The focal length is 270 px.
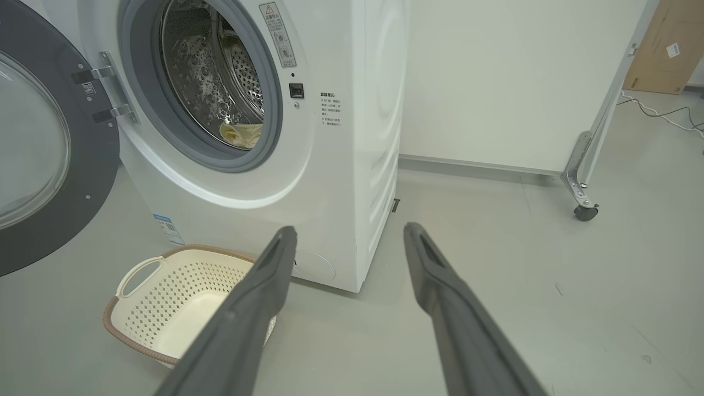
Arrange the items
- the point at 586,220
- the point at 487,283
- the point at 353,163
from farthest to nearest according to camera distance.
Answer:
the point at 586,220
the point at 487,283
the point at 353,163

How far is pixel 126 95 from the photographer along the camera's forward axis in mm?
523

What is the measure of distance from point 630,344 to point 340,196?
0.69 metres

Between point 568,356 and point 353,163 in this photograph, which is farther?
point 568,356

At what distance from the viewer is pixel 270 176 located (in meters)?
0.53

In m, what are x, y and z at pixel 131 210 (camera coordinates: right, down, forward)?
(-0.817, 0.055, 0.991)

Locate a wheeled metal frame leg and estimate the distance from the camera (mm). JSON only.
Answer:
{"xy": [576, 186], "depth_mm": 931}

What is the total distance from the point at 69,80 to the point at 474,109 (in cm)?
105.0

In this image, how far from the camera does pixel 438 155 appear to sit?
107.8cm

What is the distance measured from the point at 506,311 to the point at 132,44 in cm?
92.5

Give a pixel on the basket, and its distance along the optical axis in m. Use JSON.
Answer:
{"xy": [176, 297], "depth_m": 0.628}

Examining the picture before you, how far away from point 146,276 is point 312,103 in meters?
0.53

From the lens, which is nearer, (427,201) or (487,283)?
(487,283)

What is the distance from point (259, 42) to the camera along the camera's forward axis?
38.3 centimetres

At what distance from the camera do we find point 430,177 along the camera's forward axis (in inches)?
43.73

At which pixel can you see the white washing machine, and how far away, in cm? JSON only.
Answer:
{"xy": [341, 182], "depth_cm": 45.7}

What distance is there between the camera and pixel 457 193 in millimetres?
1007

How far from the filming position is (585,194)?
0.89 m

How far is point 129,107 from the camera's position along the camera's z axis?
1.763ft

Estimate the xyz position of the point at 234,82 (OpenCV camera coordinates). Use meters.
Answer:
(-0.318, -0.308, 0.732)
